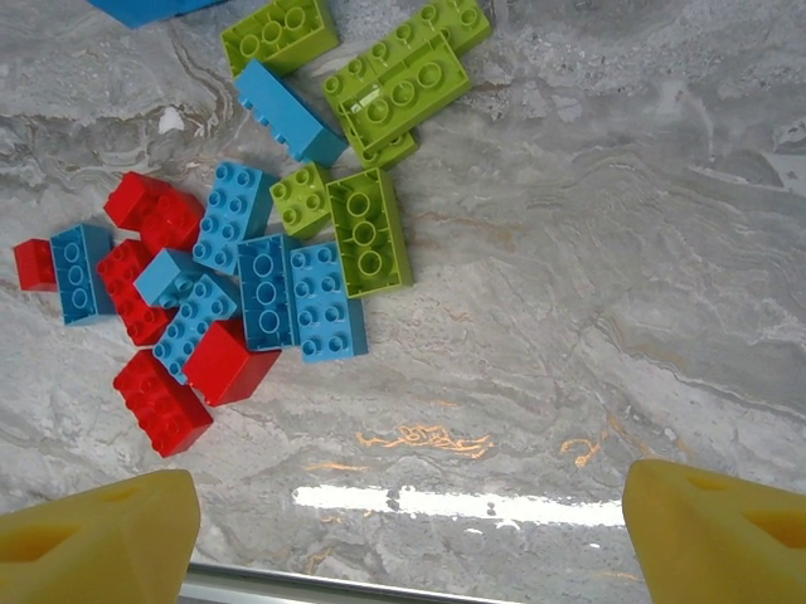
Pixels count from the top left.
Of the two ends of the x-interval covering the green brick at (365, 214) and the light blue lego at (239, 201), which, left or right, is set by the light blue lego at (239, 201)? -> Left
A bar sliding in from the left side of the image would reach which one last, the light blue lego at (239, 201) or the green brick at (365, 214)? -> The green brick
